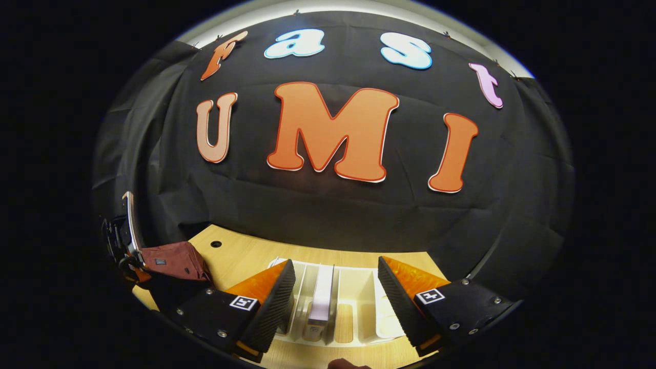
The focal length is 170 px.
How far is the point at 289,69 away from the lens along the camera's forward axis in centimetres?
35.7

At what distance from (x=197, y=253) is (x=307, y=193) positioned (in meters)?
0.446

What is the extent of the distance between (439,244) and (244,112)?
3.125 ft

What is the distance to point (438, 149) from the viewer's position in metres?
0.400

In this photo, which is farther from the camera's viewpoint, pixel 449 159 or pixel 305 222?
pixel 305 222

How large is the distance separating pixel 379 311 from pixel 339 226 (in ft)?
1.235

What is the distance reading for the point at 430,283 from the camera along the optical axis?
7.9 centimetres

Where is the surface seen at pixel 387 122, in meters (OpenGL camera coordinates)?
(0.153, 0.199, -0.386)

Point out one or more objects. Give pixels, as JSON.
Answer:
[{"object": "schoolbag", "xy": [174, 259]}, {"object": "bookshelf", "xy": [366, 318]}]

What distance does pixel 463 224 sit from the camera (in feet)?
1.695

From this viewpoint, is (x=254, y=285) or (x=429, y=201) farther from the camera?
(x=429, y=201)

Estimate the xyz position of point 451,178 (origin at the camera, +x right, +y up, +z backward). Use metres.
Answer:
(0.399, 0.042, -0.431)

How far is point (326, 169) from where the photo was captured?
47.0cm

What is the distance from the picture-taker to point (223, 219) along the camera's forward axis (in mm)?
634

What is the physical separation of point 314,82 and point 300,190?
37.3 centimetres

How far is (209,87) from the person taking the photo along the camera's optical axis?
14.99 inches

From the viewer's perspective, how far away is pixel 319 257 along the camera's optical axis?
0.610 m
